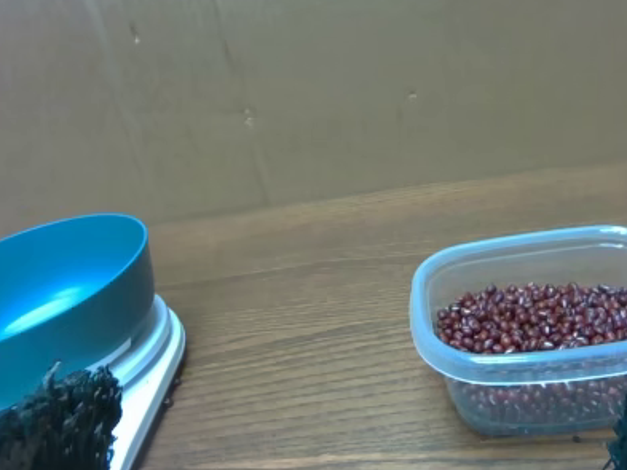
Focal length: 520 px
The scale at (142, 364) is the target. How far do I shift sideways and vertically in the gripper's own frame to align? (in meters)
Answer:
It's 0.159 meters left and 0.171 meters down.
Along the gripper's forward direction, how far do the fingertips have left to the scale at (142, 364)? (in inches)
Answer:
I'd say 8.0 inches.
